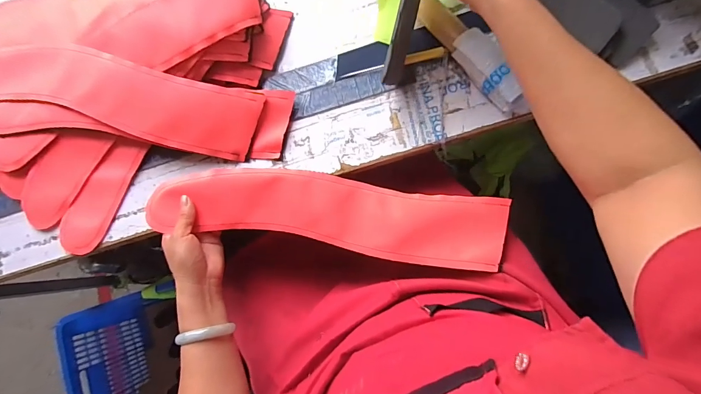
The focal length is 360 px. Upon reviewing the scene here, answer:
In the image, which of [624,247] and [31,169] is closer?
[624,247]

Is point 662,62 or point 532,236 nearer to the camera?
point 662,62

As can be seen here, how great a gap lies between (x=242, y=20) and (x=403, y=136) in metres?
0.26

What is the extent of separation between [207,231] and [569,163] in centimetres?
42.4

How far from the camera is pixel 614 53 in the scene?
45.1 cm

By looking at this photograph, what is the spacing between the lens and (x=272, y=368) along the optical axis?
478 mm

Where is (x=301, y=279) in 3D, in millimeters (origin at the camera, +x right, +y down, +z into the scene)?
(-79, 131, 562)

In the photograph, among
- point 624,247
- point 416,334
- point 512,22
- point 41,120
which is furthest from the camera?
point 41,120

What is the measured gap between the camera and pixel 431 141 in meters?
0.47

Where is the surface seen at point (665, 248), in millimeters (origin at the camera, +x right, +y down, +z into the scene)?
(206, 34, 243)

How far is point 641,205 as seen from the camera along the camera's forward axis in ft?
0.93

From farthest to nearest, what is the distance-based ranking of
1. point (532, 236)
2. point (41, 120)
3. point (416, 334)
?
point (532, 236) → point (41, 120) → point (416, 334)

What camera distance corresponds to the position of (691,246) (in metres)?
0.23

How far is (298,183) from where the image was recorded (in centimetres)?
46.9

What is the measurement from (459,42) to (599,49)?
161 mm

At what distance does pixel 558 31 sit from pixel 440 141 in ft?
0.59

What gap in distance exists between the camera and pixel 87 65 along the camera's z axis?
47.3 centimetres

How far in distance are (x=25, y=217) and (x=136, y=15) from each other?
337 mm

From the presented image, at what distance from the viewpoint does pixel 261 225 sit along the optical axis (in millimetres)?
478

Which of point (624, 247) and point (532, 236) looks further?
point (532, 236)

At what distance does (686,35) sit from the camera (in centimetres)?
45.7

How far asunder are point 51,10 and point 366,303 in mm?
616

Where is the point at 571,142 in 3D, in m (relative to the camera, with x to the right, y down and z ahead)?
(0.202, -0.049, 0.339)
